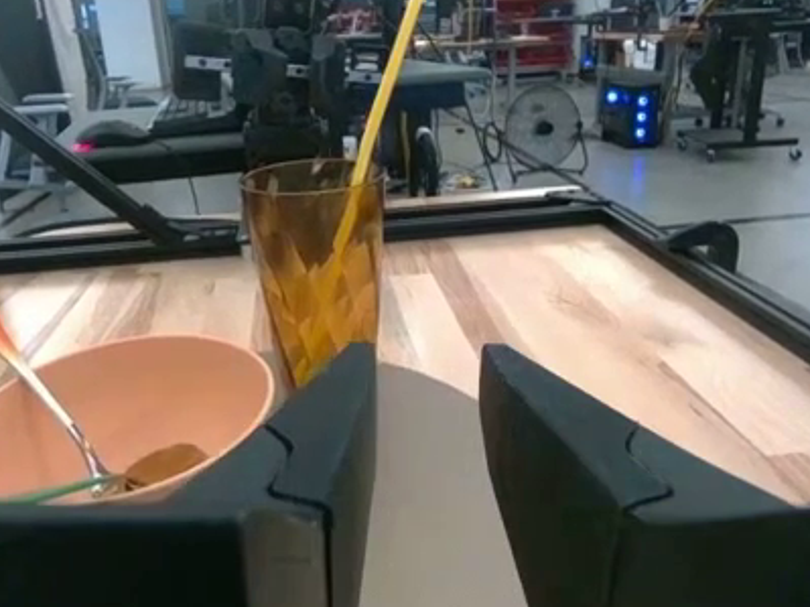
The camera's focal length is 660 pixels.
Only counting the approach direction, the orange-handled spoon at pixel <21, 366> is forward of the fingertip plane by 209 mm.
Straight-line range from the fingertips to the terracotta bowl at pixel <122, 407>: 314 mm.
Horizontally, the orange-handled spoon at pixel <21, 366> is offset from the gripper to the left.
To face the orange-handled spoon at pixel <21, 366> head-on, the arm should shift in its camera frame down.
